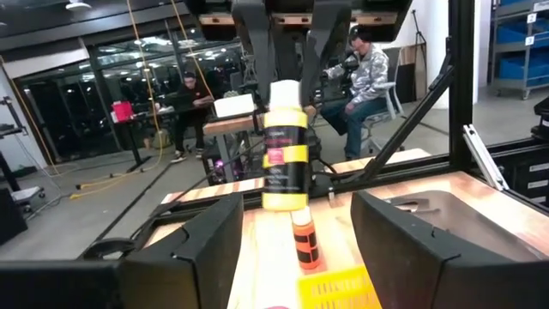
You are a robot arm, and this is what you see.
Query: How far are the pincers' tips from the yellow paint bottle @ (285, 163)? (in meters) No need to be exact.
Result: 0.09
